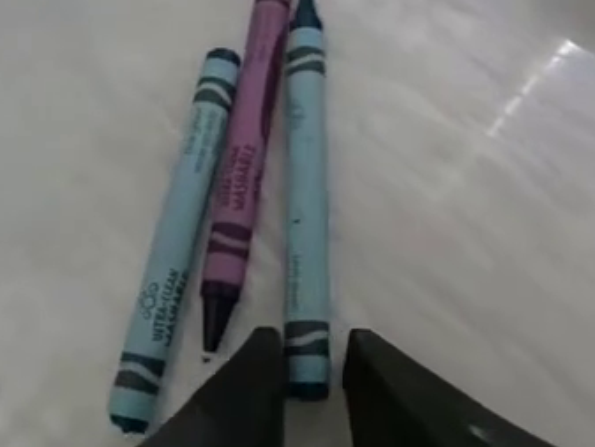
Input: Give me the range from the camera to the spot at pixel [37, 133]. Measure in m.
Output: 0.128 m
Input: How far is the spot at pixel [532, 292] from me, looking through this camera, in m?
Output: 0.114 m
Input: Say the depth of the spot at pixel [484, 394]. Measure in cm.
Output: 10.7 cm
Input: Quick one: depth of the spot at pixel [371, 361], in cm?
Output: 8.9 cm
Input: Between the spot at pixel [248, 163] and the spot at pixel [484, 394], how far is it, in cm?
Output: 6.4 cm
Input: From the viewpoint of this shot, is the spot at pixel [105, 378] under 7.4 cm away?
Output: no
